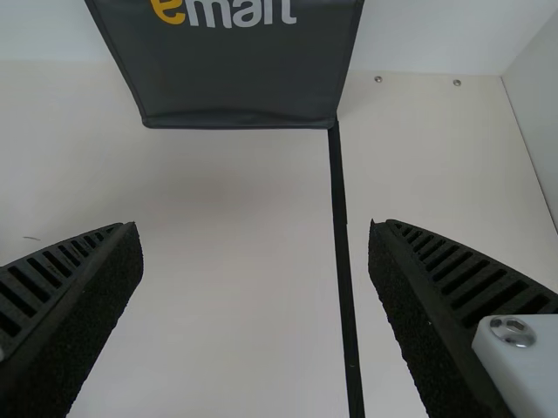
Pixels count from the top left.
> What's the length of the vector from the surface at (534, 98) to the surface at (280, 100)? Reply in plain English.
The distance is about 0.398m.
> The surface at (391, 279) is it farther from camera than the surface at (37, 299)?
yes
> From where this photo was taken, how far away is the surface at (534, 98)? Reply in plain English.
It's roughly 0.527m from the lens.
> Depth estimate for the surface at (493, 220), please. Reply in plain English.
Estimated at 0.483m.
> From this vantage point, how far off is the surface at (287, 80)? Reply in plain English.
That's 0.445m.
